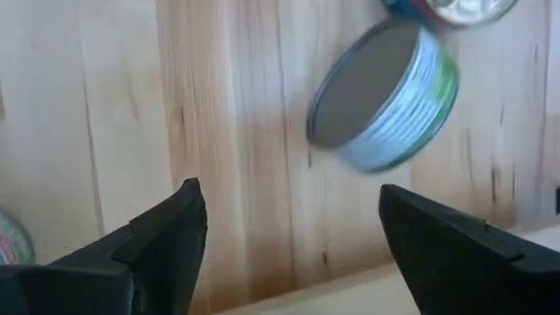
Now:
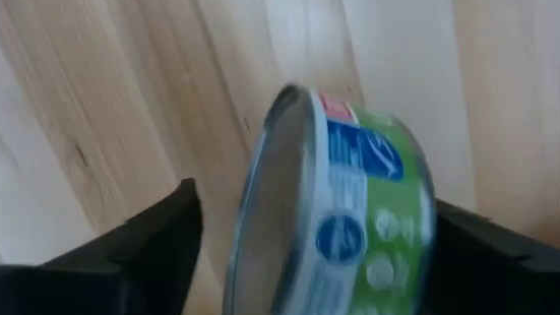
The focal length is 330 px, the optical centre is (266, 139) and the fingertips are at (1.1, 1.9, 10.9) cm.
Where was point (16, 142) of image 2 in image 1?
[144, 99]
